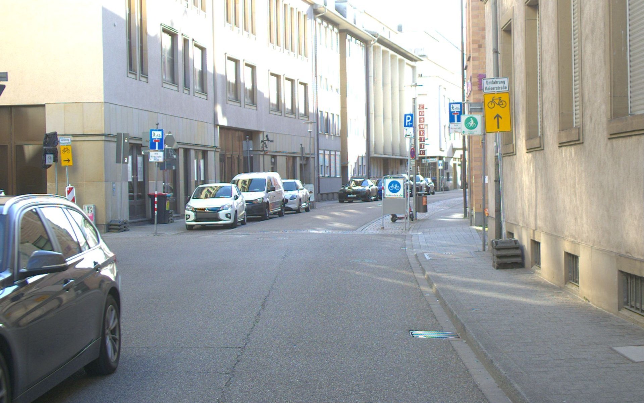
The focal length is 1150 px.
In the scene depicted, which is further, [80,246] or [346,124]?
[346,124]

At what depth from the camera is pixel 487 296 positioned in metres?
14.7

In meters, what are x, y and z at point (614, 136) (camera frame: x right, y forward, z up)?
(3.06, 11.92, 0.63)

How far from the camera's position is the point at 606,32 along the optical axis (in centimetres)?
1217

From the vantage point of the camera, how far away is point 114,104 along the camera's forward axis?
116 feet

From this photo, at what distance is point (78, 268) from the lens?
755 centimetres

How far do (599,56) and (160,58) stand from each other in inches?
1152

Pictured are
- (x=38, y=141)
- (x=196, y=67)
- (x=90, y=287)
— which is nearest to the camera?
(x=90, y=287)

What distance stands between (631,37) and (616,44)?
29 centimetres

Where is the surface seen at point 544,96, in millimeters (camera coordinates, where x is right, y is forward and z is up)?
(3472, 17790, 1543)

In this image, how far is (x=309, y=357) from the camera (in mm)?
10177

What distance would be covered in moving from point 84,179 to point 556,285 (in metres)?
22.4

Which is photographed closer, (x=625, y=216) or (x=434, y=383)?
(x=434, y=383)

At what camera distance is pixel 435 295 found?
51.8ft

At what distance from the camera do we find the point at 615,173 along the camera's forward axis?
11885 millimetres

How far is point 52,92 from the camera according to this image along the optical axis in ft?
116

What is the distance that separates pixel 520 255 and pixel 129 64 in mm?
21642

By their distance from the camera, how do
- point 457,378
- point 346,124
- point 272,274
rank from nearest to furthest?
point 457,378 < point 272,274 < point 346,124

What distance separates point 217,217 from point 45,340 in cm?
2996

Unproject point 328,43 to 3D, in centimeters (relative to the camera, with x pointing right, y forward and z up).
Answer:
(51, 7060, 935)

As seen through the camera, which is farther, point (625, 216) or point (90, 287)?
point (625, 216)

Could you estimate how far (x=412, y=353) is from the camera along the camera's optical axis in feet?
34.4

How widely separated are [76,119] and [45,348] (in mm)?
29051
